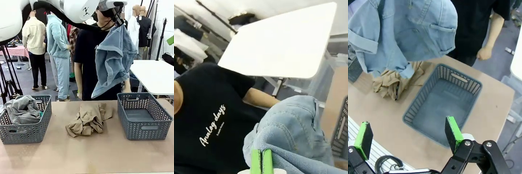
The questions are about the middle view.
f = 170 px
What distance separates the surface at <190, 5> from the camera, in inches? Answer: about 74.1 in
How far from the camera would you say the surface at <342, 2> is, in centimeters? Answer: about 102.6 cm
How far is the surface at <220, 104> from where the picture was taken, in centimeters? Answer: about 53.8 cm
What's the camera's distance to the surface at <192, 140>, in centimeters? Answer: about 47.5 cm
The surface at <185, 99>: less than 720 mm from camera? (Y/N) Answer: Y
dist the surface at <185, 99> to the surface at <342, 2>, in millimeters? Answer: about 1155 mm
